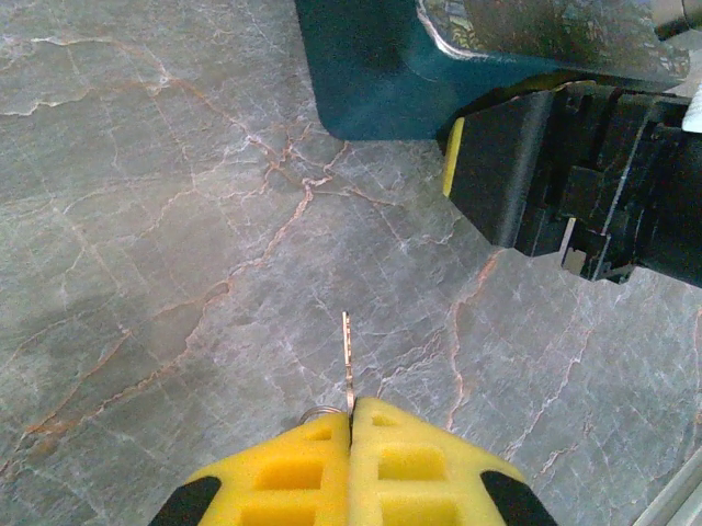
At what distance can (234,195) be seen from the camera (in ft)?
0.546

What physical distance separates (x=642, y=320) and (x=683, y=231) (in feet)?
0.625

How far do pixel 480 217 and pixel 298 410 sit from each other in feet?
0.351

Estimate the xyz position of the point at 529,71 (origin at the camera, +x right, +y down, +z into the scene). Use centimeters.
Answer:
(6.1, -6.4, 14.1)

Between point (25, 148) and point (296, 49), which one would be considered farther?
point (296, 49)

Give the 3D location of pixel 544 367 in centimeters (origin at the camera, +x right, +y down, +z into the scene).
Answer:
(11.1, 5.8, 23.9)

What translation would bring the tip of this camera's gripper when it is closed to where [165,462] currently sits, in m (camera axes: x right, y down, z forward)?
(-0.061, 0.032, 0.049)

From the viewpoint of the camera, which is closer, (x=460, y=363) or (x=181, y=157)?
(x=181, y=157)

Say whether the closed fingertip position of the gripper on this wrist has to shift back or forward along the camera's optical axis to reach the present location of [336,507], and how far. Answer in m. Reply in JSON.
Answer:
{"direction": "back", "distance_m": 0.037}

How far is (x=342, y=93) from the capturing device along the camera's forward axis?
0.564ft

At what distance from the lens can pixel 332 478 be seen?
6.4cm

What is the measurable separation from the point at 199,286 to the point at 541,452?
7.74 inches

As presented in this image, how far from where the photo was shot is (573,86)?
0.149 meters

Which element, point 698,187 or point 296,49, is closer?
point 698,187

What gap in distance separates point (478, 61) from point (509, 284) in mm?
139

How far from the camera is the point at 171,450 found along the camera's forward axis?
0.472 ft

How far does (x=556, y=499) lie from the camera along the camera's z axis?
23.0 centimetres

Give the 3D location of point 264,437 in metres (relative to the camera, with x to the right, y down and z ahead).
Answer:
(-0.030, 0.064, 0.159)

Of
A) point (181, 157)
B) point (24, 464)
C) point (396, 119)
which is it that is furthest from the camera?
point (396, 119)

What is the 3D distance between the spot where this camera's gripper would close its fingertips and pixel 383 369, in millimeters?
96

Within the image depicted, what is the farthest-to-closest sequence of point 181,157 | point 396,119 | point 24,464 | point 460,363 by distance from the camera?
point 460,363 > point 396,119 > point 181,157 > point 24,464

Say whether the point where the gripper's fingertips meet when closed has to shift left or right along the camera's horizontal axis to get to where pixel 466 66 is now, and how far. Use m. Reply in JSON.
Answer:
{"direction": "right", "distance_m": 0.035}

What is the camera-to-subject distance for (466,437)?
0.205m

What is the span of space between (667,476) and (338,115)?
31.2cm

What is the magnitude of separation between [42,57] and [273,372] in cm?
13.3

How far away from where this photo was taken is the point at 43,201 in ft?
0.445

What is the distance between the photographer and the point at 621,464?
261mm
